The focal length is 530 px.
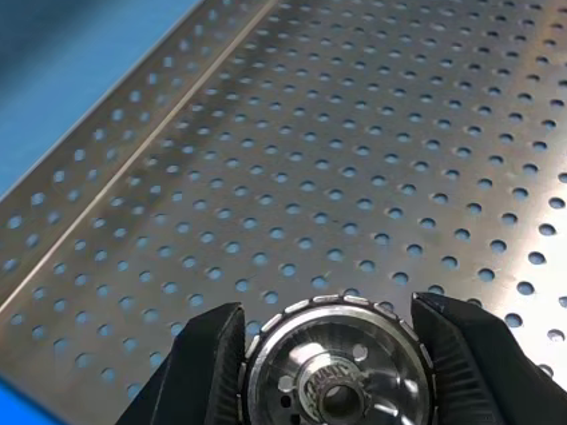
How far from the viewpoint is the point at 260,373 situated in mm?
91

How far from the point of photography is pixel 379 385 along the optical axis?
8.9cm

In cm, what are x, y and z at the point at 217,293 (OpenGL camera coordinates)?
(-2.9, -3.6, -23.0)

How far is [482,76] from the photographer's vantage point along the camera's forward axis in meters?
0.282

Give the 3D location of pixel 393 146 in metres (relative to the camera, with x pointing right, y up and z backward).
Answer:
(0.054, 0.032, -0.263)

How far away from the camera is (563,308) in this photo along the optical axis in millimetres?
196

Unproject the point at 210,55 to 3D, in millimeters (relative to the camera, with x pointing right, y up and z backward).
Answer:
(-44, 95, -325)

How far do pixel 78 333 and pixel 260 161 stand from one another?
0.120 meters

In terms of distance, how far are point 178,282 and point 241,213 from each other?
0.045m

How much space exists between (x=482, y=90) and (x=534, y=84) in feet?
0.083

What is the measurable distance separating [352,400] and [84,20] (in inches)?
15.79

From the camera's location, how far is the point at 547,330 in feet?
0.628

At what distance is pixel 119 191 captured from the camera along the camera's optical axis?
0.274 metres

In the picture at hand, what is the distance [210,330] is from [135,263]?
0.557ft

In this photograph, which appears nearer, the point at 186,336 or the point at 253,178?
the point at 186,336

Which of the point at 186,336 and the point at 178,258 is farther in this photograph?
the point at 178,258

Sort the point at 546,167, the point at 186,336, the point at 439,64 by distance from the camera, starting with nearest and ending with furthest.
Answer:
the point at 186,336 < the point at 546,167 < the point at 439,64

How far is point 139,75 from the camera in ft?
0.968

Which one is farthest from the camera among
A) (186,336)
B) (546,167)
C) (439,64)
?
(439,64)

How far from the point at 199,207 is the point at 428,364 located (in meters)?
0.189

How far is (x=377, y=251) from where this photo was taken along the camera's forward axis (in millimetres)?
225

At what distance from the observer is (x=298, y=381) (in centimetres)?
9.0

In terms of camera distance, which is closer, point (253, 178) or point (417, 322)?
point (417, 322)
